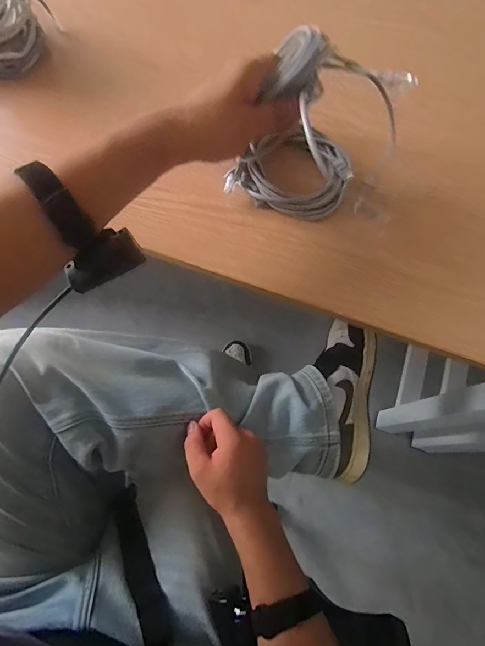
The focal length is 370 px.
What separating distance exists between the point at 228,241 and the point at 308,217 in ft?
0.308

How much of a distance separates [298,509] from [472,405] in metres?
0.529

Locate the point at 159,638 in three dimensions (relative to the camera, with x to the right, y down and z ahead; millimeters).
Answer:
(-90, 342, 399)

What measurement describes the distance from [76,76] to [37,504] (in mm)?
572

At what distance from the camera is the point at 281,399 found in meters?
0.507

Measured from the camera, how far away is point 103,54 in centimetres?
54.2

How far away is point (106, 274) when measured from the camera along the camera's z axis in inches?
13.24

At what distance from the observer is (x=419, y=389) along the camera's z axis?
2.952ft

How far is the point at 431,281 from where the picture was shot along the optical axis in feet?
1.303

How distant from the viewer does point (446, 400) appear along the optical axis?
71.6 centimetres

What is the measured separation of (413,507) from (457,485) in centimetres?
14.9

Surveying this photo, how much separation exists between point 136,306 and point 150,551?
0.793m

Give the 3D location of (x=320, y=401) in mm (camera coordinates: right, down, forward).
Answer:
(109, 109, 513)

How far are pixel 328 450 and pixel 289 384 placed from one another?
0.102 m

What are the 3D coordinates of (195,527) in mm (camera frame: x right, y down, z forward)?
(-59, 258, 465)

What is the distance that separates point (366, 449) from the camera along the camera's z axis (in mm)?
517

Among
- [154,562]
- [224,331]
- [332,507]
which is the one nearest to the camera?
[154,562]

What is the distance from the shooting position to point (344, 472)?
51.3 centimetres

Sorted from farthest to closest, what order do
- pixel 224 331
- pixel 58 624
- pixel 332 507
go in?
pixel 224 331, pixel 332 507, pixel 58 624

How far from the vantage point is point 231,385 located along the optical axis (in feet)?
1.654

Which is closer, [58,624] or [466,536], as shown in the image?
[58,624]

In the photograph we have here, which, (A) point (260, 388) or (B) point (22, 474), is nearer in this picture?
(B) point (22, 474)
